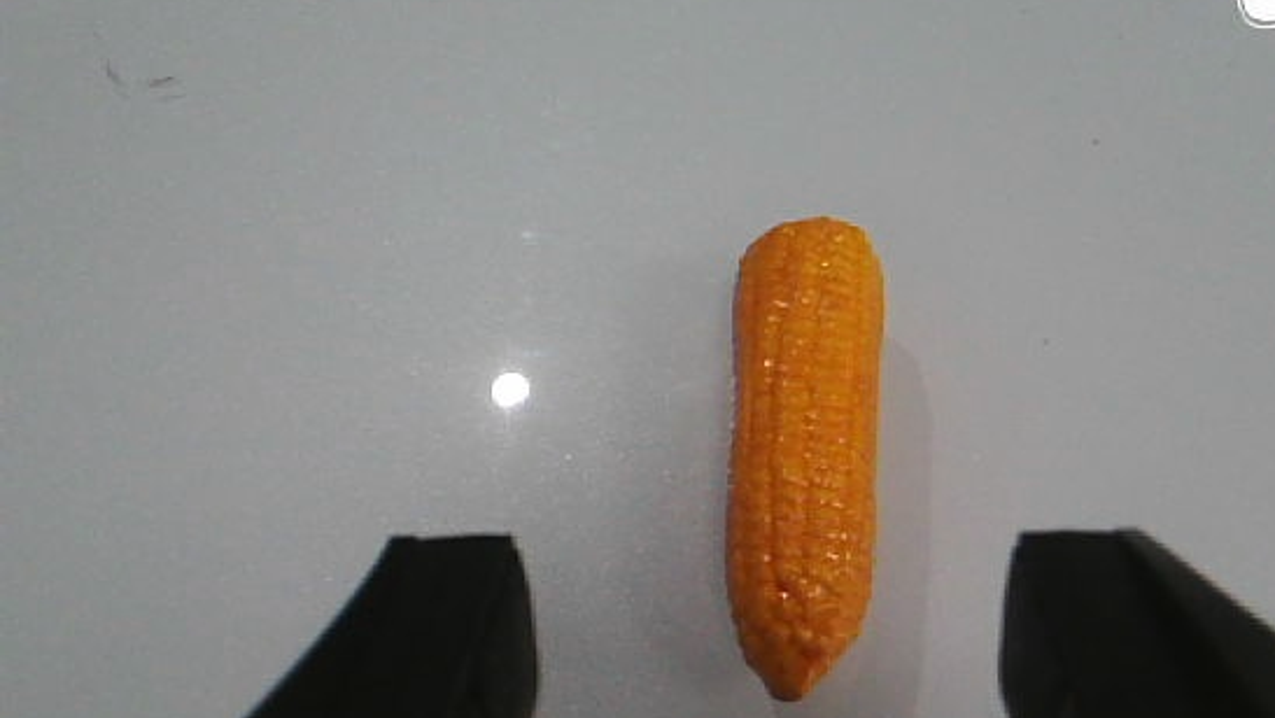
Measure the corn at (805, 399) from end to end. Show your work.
True size ≈ 13.1 cm
Edges: (796, 698), (811, 221)
Size in pixels = sqrt((811 - 796)^2 + (698 - 221)^2) = 477 px
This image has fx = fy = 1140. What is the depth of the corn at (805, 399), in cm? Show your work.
Distance from the camera = focal length * true size / size in pixels = 1140 * 13.1 / 477 = 31.3 cm
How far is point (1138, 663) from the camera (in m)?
0.09
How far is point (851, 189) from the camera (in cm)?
39.3
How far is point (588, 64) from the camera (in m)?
0.43
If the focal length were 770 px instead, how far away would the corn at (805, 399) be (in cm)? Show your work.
Distance from the camera = focal length * true size / size in pixels = 770 * 13.1 / 477 = 21.1 cm
